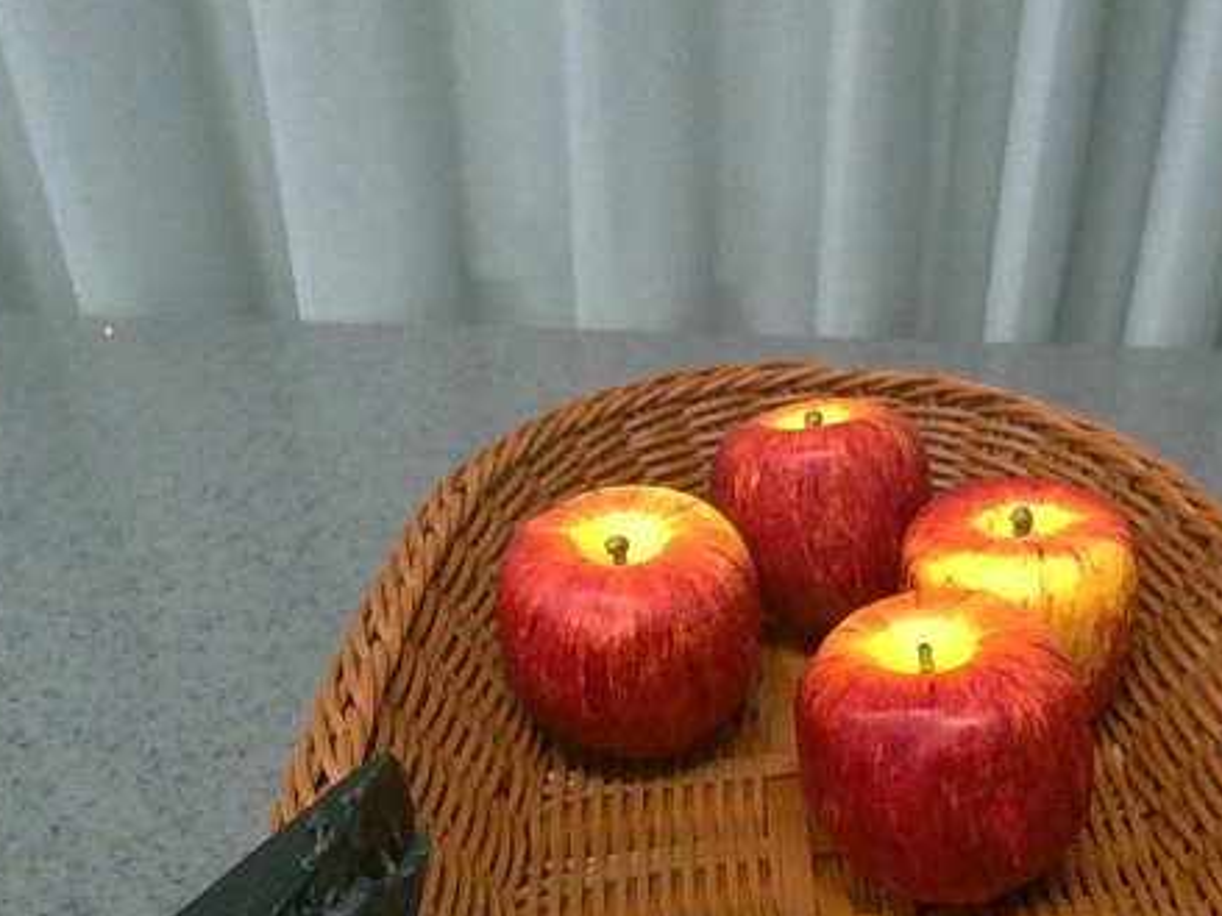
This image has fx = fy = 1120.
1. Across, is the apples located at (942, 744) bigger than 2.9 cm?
yes
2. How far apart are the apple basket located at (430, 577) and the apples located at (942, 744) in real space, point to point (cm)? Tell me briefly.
Roughly 14.4 cm.
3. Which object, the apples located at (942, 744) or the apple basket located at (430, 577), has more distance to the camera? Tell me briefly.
The apple basket is the farther one.
